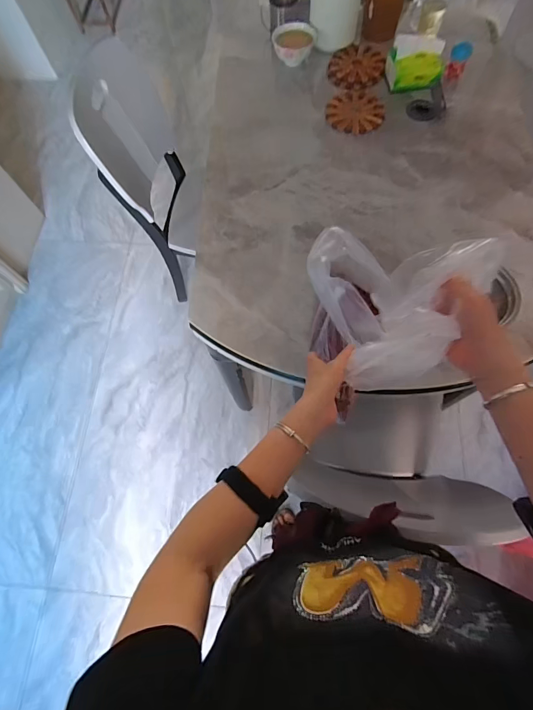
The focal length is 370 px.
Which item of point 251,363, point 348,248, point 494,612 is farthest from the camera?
point 251,363

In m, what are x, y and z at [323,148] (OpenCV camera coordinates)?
(0.152, -0.549, 0.973)

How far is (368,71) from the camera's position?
3.394 ft

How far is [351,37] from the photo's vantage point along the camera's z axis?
1098 millimetres

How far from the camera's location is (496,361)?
1.272 ft

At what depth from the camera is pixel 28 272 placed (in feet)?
5.624

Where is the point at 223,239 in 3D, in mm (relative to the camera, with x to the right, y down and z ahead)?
(-103, -278, 878)

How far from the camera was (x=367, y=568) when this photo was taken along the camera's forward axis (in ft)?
0.960

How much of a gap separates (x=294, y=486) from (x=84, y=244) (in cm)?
170.1

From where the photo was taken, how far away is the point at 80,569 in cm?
131.0

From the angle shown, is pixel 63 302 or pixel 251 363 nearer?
pixel 251 363

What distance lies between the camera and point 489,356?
1.289 ft

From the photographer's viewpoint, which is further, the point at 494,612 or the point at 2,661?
the point at 2,661

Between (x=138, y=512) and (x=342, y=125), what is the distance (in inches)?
57.35

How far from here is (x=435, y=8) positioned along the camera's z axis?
1008mm

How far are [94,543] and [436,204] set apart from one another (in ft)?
5.070

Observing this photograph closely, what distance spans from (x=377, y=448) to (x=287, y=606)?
89.4 centimetres

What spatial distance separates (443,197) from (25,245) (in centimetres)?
176.0

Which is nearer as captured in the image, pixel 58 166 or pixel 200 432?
pixel 200 432

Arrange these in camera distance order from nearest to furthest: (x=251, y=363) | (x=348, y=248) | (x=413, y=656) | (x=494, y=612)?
(x=413, y=656), (x=494, y=612), (x=348, y=248), (x=251, y=363)

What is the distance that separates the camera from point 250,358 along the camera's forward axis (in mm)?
768

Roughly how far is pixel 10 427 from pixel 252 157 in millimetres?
1379

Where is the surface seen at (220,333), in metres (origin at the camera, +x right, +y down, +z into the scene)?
(-0.099, -0.046, 0.780)
